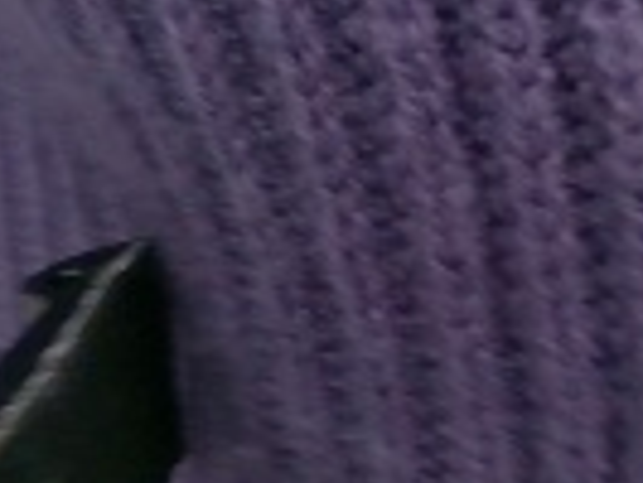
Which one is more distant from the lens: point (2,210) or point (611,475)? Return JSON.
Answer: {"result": "point (2,210)"}
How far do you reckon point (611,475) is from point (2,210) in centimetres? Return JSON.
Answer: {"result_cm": 7.9}
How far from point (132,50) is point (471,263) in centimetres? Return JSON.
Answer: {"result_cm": 4.0}
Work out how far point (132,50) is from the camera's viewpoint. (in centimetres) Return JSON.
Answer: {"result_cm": 10.8}
